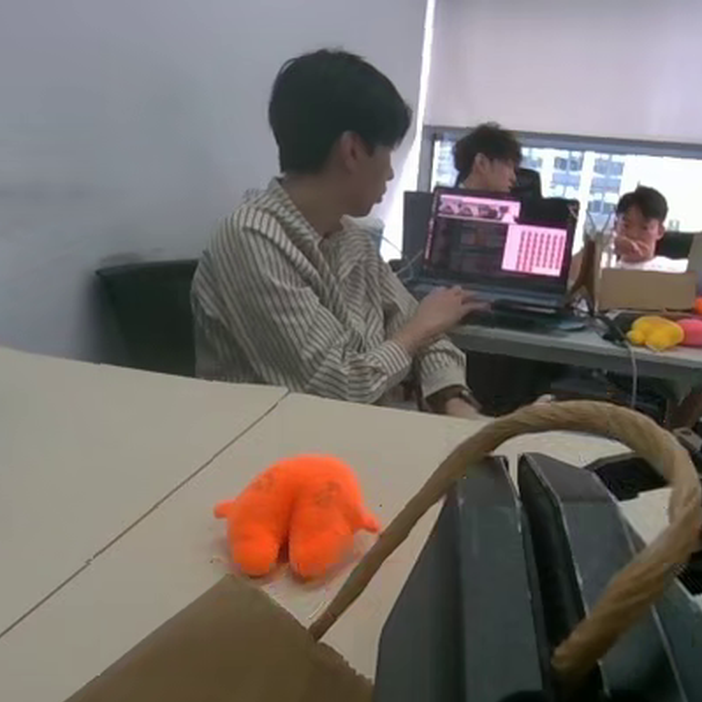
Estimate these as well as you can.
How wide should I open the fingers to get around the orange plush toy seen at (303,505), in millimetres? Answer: 105 millimetres wide.
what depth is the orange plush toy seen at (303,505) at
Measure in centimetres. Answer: Depth: 48.3 centimetres.
